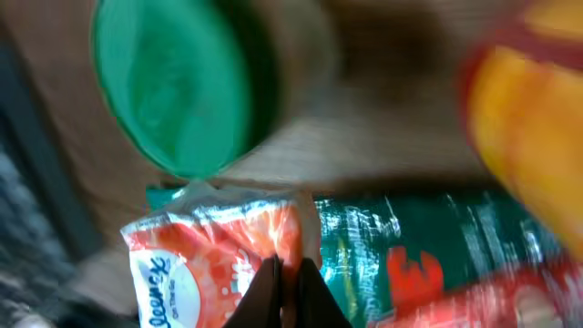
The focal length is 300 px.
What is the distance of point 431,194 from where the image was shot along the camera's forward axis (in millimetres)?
154

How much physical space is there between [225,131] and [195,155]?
18mm

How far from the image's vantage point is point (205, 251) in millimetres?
105

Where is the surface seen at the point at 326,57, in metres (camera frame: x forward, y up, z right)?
(0.136, 0.048, 0.017)

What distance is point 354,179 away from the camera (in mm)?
173

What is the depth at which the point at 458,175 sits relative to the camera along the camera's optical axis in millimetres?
145

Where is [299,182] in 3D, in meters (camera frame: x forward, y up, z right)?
(0.192, -0.013, 0.007)

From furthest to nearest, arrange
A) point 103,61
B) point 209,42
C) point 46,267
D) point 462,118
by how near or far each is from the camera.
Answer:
point 46,267, point 462,118, point 103,61, point 209,42

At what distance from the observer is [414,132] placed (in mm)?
146

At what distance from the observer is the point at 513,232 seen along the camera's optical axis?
0.134 metres

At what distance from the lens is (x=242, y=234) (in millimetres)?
99

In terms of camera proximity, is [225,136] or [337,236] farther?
[337,236]

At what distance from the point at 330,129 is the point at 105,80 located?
0.109 metres

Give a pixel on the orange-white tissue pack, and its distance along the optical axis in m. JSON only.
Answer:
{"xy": [196, 265], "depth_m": 0.106}

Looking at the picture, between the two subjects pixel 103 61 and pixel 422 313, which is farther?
pixel 422 313

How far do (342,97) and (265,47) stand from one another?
77 mm

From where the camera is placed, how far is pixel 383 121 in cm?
15.1

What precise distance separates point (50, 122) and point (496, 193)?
0.402 m
